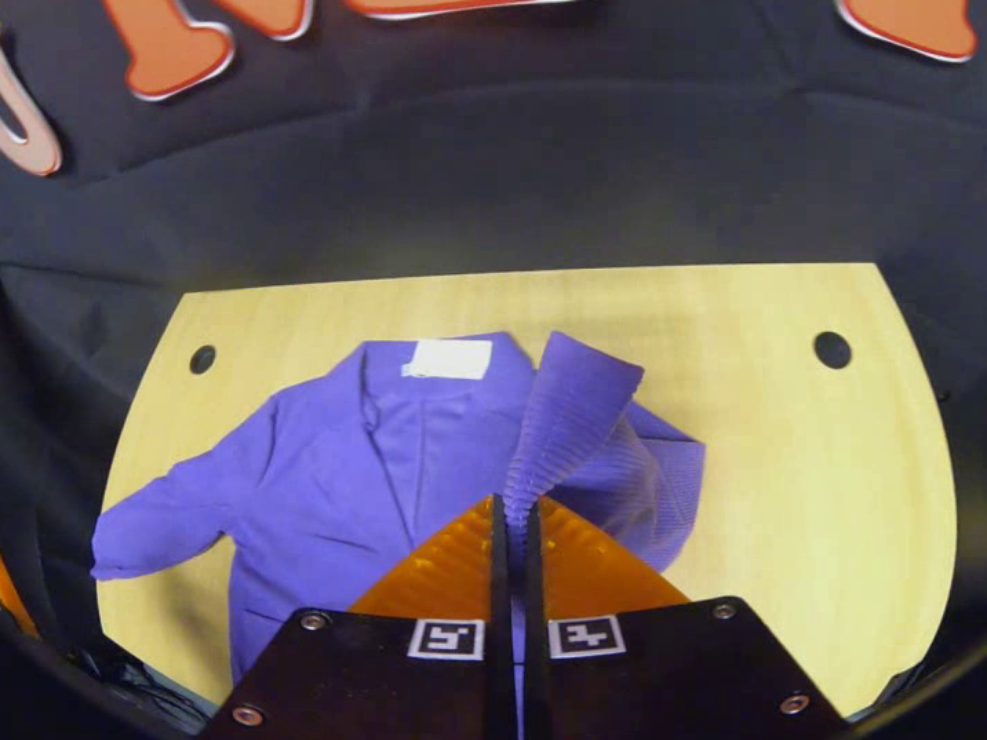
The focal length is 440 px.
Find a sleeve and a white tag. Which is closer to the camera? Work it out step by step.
Sleeve: at (163, 525), depth ≈ 36.9 cm
White tag: at (445, 360), depth ≈ 48.6 cm
Compare the depths: 36.9 < 48.6
Answer: sleeve
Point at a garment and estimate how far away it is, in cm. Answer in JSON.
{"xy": [371, 449], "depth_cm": 42.0}
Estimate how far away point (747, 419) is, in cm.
40.0
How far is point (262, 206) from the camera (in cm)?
40.0
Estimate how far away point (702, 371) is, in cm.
44.6
